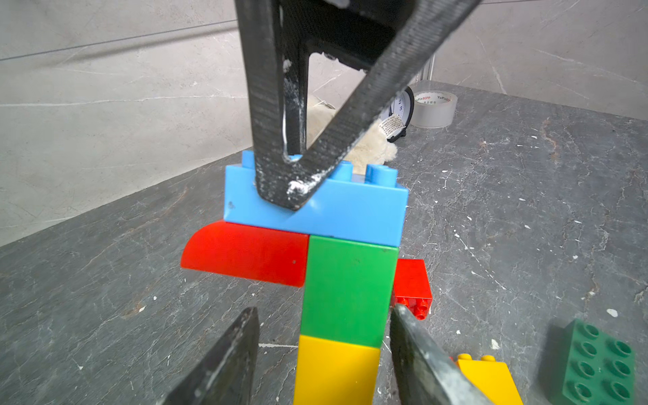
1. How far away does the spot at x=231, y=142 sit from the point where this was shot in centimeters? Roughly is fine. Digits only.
54
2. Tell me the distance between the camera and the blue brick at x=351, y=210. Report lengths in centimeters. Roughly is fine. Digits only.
8
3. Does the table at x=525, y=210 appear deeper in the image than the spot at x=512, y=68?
No
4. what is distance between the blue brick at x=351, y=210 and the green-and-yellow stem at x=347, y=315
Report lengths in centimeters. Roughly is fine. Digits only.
4
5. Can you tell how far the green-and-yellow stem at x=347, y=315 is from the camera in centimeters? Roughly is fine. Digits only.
8
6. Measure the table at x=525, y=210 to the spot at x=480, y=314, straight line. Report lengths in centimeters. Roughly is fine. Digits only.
17
